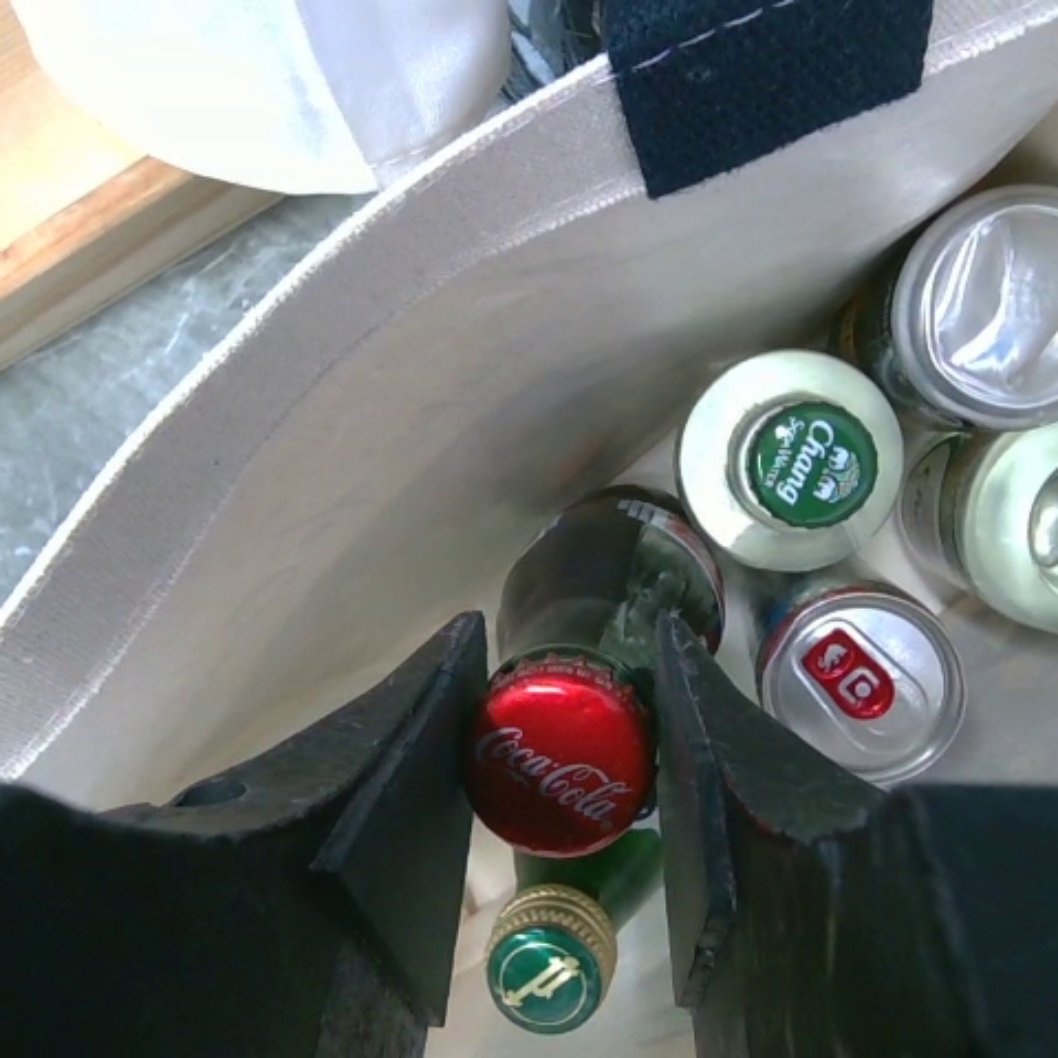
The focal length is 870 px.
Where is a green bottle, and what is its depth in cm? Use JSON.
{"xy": [549, 957], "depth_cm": 18.2}
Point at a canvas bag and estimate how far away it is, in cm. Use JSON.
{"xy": [505, 329], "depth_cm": 15.9}
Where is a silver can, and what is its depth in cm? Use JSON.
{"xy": [1006, 320], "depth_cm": 19.3}
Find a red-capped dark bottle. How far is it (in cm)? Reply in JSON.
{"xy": [560, 765], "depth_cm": 11.7}
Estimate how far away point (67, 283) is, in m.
0.35
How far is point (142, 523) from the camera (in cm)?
11.9
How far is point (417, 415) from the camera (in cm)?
17.2
